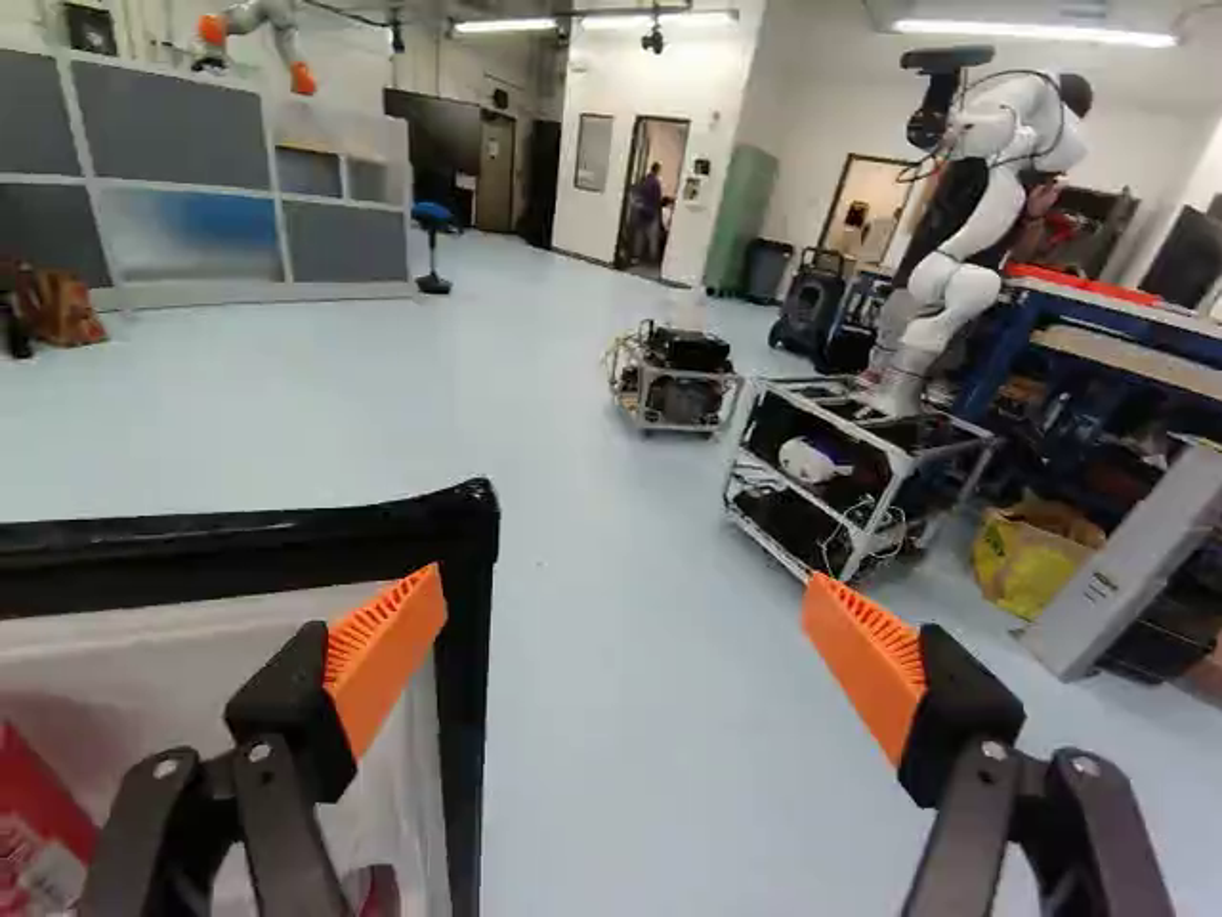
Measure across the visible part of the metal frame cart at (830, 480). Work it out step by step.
Physical span: about 73.4 cm
Endpoints: (739, 445), (940, 522)
Apparent span = sqrt((940 - 739)^2 + (522 - 445)^2) = 215 px
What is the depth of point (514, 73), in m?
7.171
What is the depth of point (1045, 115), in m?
1.176
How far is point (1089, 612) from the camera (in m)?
1.382
